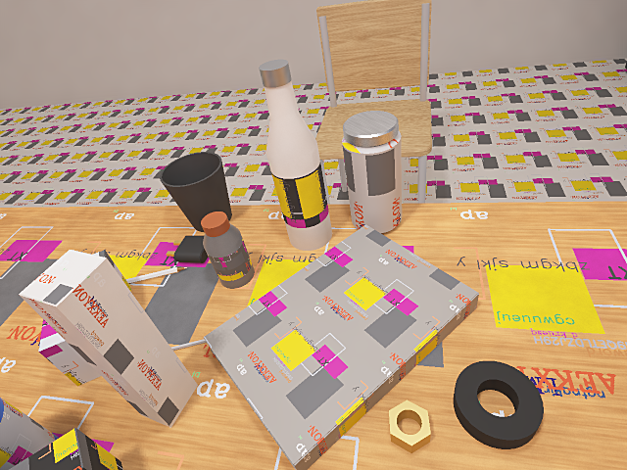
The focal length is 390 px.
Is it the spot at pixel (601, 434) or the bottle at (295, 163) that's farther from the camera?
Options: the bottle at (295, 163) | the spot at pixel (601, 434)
the bottle at (295, 163)
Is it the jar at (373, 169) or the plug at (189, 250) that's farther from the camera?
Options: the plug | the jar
the plug
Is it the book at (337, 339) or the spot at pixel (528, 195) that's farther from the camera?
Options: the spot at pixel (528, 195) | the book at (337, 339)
the spot at pixel (528, 195)
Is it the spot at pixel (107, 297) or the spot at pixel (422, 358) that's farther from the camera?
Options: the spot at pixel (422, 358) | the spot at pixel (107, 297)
the spot at pixel (422, 358)
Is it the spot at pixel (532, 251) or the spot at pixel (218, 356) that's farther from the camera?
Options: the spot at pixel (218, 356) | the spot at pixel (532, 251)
the spot at pixel (532, 251)
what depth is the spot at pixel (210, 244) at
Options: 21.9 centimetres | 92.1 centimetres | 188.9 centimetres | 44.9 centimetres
44.9 centimetres
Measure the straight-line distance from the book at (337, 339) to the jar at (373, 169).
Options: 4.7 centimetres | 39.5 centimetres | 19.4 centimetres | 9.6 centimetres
19.4 centimetres
